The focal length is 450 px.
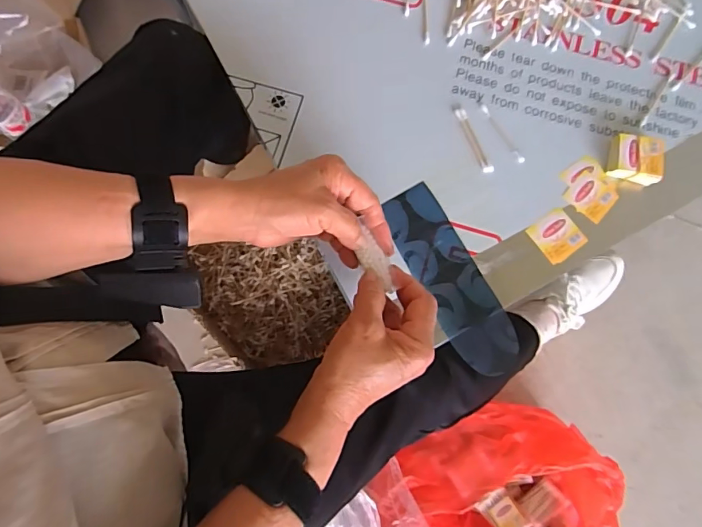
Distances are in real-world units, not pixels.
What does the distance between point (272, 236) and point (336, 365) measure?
10.7 centimetres

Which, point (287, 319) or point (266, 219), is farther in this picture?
point (287, 319)

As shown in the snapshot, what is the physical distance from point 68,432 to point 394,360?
20.4cm

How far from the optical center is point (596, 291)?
80.3 cm

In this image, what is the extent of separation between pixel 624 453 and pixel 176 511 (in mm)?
867

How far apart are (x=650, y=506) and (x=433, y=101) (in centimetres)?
85.5

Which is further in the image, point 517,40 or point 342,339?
point 517,40

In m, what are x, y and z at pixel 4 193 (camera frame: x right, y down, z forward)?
(-0.203, -0.041, 0.260)

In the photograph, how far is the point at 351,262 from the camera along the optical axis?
0.391 meters

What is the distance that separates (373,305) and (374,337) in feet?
0.080

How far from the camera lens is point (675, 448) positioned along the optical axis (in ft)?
2.871

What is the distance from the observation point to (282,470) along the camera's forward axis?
0.952ft

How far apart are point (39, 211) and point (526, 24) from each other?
0.492 meters

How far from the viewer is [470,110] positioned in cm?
47.4

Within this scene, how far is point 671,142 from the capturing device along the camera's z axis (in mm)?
478

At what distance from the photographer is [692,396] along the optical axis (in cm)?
89.5

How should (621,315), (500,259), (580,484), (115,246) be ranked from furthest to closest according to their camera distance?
(621,315)
(580,484)
(500,259)
(115,246)

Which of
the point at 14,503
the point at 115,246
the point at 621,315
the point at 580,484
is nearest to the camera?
the point at 14,503

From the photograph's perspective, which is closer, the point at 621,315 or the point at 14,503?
the point at 14,503

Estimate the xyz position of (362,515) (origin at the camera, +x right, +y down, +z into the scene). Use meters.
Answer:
(0.015, 0.343, 0.630)

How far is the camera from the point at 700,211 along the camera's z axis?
0.924m

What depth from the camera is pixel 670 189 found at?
47.2cm

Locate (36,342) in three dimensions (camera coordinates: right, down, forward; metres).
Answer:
(-0.189, 0.047, 0.270)
